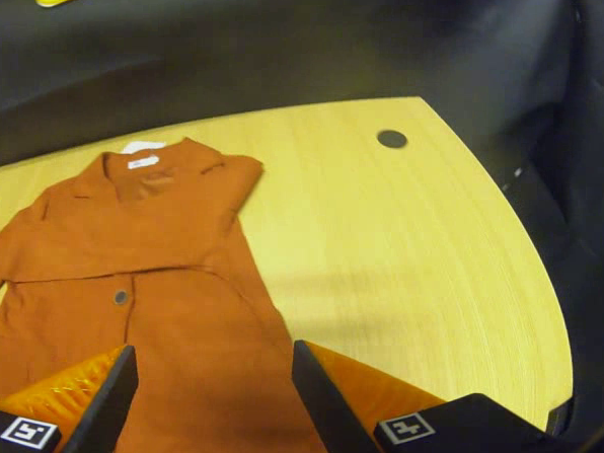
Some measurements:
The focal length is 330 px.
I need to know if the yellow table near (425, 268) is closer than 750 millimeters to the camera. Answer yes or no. yes
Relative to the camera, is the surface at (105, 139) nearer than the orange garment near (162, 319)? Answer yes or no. no
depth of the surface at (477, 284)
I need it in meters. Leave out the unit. 0.372
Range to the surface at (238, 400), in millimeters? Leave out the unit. 280
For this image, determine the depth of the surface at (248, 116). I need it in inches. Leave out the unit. 24.2
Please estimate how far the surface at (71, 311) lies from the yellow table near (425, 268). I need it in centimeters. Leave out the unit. 45.4
